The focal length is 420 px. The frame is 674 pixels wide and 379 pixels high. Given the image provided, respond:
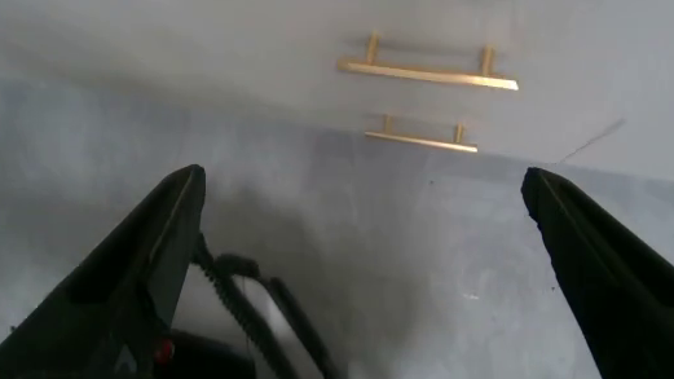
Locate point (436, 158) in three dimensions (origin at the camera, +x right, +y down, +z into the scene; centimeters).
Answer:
(17.4, -5.4, 74.1)

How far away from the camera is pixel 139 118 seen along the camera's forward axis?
0.874 m

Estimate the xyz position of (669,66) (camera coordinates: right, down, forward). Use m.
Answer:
(0.279, -0.103, 0.351)

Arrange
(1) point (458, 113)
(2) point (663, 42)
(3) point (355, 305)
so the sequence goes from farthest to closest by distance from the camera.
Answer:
1. (3) point (355, 305)
2. (1) point (458, 113)
3. (2) point (663, 42)

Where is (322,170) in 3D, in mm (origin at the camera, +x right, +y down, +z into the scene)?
(-26, -35, 773)

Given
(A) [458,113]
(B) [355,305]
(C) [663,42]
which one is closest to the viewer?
(C) [663,42]

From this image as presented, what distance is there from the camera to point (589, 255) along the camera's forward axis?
3.61 inches

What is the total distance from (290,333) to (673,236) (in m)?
0.644

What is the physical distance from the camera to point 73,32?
0.492 m

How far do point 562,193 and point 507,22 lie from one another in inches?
10.49

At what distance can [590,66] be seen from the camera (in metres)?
0.373

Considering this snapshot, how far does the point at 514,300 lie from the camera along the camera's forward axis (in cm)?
68.7

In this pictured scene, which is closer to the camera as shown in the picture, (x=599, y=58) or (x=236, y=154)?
(x=599, y=58)

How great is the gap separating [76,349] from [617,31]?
38.3cm

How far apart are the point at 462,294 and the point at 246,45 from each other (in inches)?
20.22

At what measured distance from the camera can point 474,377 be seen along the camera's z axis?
2.292 feet

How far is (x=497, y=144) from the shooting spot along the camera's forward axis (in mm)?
622

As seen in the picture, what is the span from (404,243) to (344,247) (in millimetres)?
104

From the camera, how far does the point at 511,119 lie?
0.524 metres

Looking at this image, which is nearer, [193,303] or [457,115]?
[457,115]

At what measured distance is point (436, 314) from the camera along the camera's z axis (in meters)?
0.706

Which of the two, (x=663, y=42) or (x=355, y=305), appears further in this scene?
(x=355, y=305)

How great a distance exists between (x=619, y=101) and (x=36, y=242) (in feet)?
3.564
